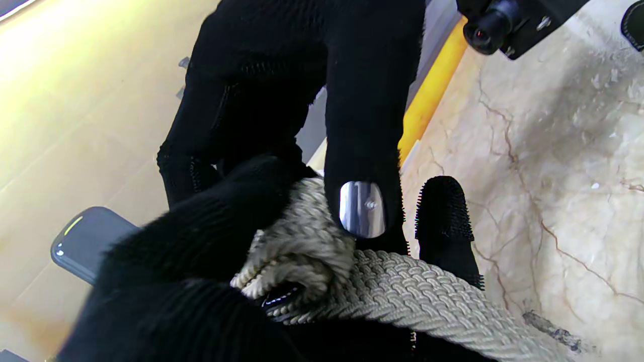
**Question:** Depth reading at the belt roll near <302, 246>? Roughly is fine.
**Answer:** 8 cm

**Question:** What's the z-distance of the spot at <297, 265> from the camera? Roughly is fine.
**Answer:** 8 cm

**Question:** For this image, determine the depth of the spot at <440, 98>. Roughly is fine.
**Answer:** 64 cm

**Question:** Which one is closer up, the spot at <575, 59> or the spot at <629, 89>?
**Answer:** the spot at <629, 89>

**Question:** Guess how far the spot at <264, 59> is from the lens. Roughly is fine.
**Answer:** 9 cm

